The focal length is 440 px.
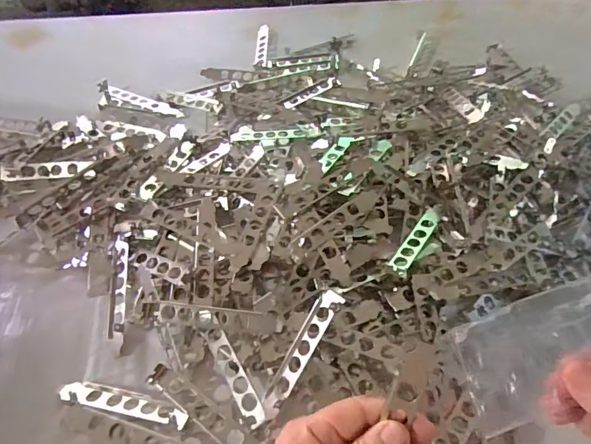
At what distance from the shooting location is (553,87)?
2.105 ft

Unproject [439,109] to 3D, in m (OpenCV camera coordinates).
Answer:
(0.195, -0.152, 0.589)

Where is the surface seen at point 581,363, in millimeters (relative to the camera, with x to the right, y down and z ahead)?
(175, 87, 267)

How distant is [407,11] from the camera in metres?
0.763

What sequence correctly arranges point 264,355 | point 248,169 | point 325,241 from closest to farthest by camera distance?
point 264,355 → point 325,241 → point 248,169

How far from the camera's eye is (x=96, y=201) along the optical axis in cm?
47.9

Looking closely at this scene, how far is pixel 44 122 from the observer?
1.873 ft

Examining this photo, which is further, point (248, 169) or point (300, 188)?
point (248, 169)

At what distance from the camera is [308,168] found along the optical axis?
45.9 cm

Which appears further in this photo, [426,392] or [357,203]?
[357,203]

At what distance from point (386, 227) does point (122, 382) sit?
283 mm

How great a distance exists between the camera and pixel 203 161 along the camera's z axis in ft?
1.689

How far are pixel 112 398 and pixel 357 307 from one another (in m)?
0.223

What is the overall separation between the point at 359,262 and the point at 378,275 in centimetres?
2.3

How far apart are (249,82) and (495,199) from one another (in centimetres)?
36.6

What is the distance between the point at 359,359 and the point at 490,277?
152 millimetres

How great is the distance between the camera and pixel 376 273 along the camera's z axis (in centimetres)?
41.1

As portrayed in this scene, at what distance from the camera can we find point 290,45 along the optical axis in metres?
0.701

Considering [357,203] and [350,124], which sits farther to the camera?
[350,124]

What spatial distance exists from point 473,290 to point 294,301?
0.548 ft

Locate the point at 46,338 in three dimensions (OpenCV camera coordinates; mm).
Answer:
(-223, 105, 390)

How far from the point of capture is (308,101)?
58.7 centimetres

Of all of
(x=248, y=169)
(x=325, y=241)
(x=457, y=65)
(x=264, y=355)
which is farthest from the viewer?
(x=457, y=65)
